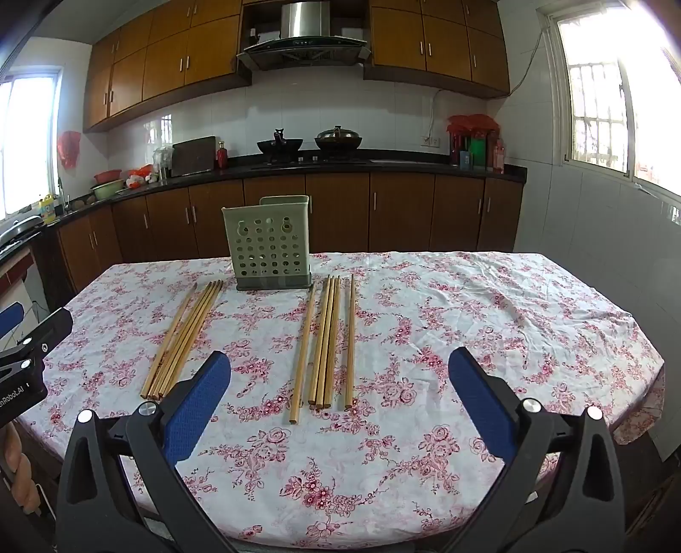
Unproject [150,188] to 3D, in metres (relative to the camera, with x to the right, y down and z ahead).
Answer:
(-1.342, -0.623, 1.433)

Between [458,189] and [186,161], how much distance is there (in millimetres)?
2118

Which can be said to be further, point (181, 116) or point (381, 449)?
point (181, 116)

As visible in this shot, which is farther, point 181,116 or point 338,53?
point 181,116

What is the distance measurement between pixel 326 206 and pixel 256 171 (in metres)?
0.484

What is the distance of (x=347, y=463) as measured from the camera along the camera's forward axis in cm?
17.8

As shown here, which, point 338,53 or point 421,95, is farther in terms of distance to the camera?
point 421,95

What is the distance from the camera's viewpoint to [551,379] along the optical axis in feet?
0.757

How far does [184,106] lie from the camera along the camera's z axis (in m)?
1.629

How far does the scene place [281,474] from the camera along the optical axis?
0.166m

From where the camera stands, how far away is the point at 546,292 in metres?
0.419

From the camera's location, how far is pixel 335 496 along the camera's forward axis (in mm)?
150

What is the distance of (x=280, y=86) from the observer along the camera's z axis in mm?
1659

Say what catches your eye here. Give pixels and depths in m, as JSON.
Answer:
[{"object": "table", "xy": [532, 323], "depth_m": 0.324}]

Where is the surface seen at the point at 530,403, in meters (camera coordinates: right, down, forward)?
(0.059, 0.040, 0.059)

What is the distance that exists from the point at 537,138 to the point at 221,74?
224.0 cm

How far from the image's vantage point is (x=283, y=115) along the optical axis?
177.5cm

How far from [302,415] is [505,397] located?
203mm
